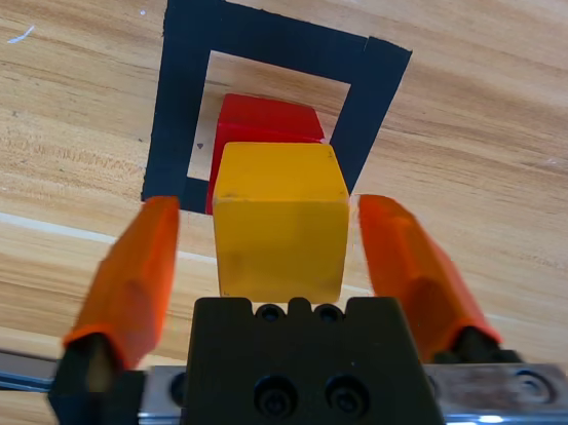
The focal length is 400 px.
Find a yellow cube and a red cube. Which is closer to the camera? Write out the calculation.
Yellow cube: pixel (281, 198), depth: about 11.1 cm
Red cube: pixel (252, 119), depth: about 15.4 cm
Compare the depths: 11.1 < 15.4
Closer: yellow cube
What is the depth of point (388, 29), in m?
0.164
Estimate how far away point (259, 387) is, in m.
0.066
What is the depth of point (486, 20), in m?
0.161
